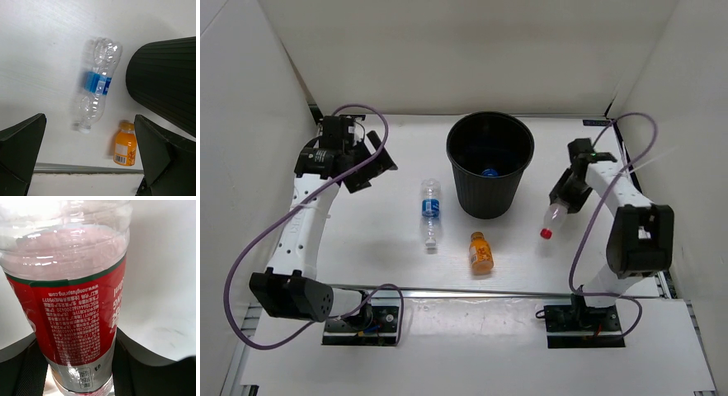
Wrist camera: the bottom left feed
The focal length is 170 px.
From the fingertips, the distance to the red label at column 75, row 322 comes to 3 in.
